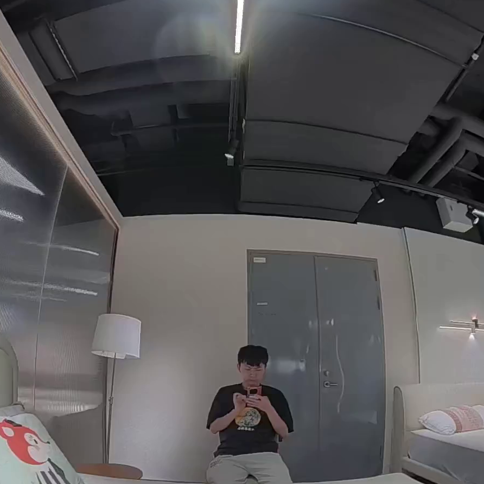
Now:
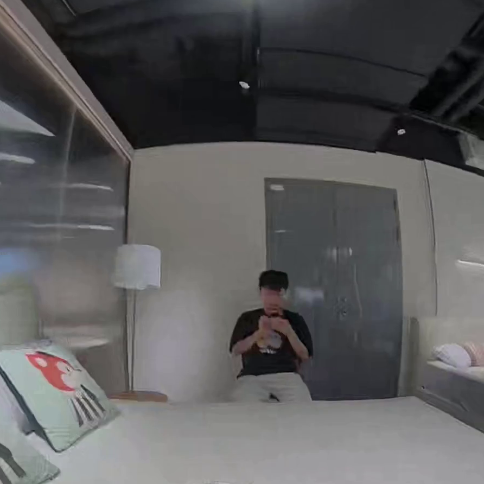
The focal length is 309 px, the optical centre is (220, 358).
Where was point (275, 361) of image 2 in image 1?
[254, 438]
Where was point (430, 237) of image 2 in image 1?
[411, 304]
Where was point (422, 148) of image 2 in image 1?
[402, 216]
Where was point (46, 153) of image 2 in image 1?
[35, 212]
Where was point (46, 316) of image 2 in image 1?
[26, 376]
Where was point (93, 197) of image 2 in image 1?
[79, 261]
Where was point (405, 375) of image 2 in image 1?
[389, 446]
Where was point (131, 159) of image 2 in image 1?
[119, 227]
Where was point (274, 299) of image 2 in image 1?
[253, 374]
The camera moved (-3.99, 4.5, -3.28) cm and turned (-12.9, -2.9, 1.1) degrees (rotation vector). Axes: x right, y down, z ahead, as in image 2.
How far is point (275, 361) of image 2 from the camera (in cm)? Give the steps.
Same point in image 1: (254, 438)
Lens distortion: small
With the camera's turn undone = (254, 438) rotated by (12.9, 2.9, -1.1) degrees = (270, 366)
Disparity in x = 270 - 275 = -5 px, too small to triangulate
Depth ≈ 185.1 cm
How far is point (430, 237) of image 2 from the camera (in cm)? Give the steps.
Same point in image 1: (411, 304)
Lens distortion: too large to triangulate
Depth ≈ 268.5 cm
